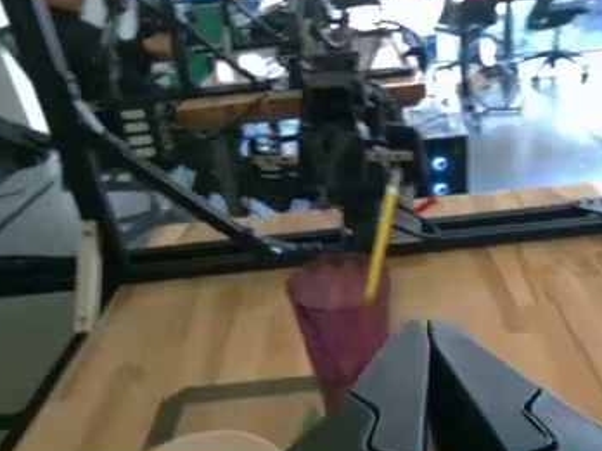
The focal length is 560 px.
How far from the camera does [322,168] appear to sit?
58.8 centimetres

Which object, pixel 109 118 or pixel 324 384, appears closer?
pixel 324 384

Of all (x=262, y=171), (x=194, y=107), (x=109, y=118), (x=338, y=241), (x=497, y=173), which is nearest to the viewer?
(x=262, y=171)

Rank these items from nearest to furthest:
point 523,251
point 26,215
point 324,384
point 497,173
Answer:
point 324,384
point 523,251
point 497,173
point 26,215

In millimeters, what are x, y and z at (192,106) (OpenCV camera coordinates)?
(-323, -365, 1818)

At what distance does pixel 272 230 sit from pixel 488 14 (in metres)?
3.766

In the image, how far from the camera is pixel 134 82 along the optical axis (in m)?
1.957

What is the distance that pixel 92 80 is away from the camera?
6.706ft

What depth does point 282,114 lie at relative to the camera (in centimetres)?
175.4

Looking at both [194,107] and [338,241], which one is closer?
[338,241]

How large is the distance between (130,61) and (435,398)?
80.67 inches

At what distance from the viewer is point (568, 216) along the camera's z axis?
0.791 meters

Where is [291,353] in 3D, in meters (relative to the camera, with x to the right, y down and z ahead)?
(-0.009, 0.147, 0.647)

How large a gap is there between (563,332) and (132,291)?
0.583 metres

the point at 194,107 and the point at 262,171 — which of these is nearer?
the point at 262,171

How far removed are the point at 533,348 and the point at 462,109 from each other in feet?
11.910

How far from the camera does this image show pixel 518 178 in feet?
9.565

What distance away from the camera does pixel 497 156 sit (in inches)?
126.98

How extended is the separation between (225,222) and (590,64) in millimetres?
4546

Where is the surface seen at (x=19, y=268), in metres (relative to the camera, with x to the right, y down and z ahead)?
(-0.416, 0.067, 0.905)

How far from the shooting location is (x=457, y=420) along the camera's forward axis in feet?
0.256

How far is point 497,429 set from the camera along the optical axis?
62mm

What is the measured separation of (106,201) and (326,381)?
44.9 cm
